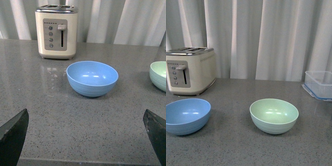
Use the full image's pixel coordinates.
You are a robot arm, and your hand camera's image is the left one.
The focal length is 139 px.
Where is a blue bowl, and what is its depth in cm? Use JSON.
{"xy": [92, 78], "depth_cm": 42.6}
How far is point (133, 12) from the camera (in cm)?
69.5
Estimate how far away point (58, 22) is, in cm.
47.2
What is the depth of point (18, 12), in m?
0.717
